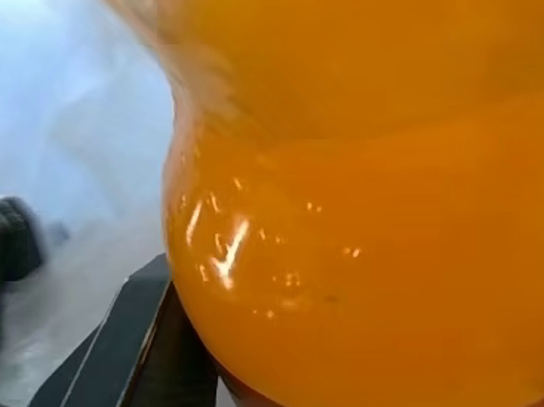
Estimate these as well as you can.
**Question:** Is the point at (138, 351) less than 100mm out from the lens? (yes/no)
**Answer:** yes

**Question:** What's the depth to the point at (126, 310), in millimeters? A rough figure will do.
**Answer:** 73mm

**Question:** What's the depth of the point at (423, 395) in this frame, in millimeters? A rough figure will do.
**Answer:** 60mm

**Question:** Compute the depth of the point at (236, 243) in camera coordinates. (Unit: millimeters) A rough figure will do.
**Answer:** 62mm

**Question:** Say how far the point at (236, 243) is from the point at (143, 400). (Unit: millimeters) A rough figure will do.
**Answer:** 20mm

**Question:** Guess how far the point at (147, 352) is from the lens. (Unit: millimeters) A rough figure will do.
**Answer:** 67mm

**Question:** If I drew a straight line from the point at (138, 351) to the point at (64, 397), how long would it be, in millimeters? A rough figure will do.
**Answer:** 9mm

